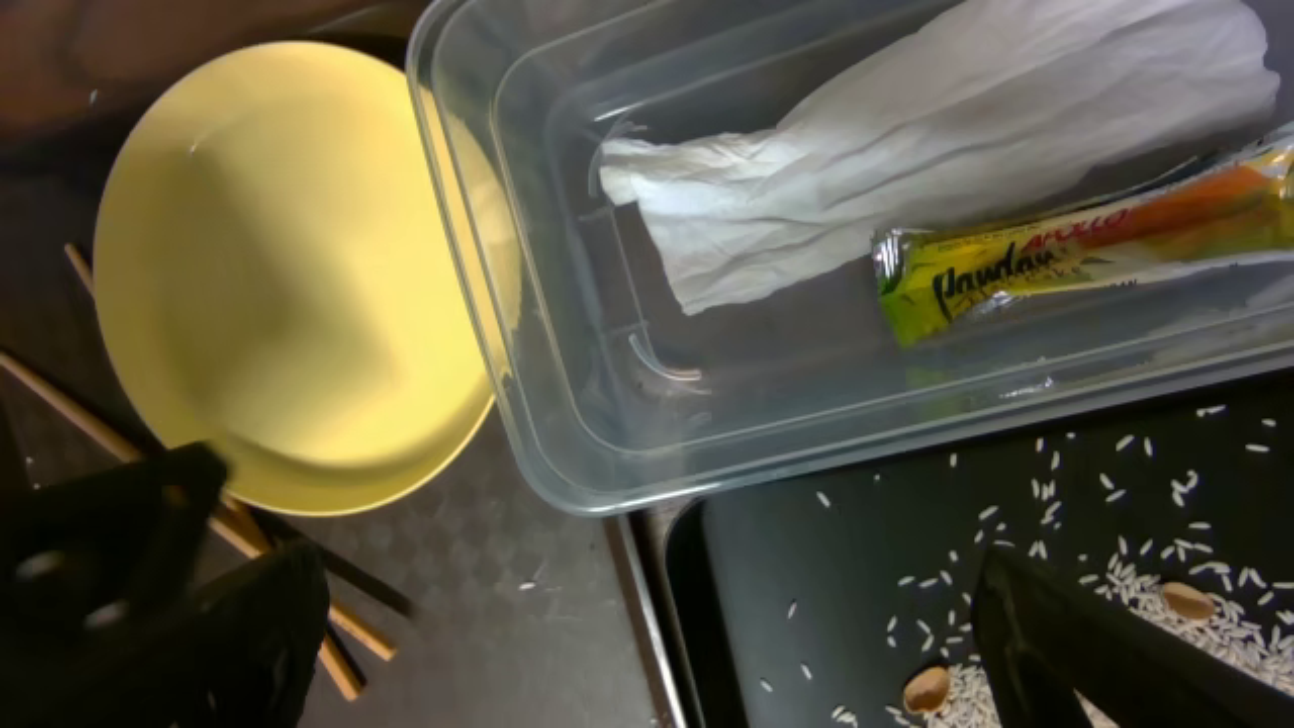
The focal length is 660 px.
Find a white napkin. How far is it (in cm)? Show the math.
Position in the image: (1032, 89)
Edge pixels: (907, 38), (975, 220)
Size in pixels = sqrt((975 - 907)**2 + (220 - 38)**2) = 194 px
True size ~ 6.4 cm
Distance = focal length * true size / size in pixels = 660 * 6.4 / 194 = 21.8 cm
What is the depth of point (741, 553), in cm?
26.3
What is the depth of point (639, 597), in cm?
26.9
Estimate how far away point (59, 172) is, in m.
0.29
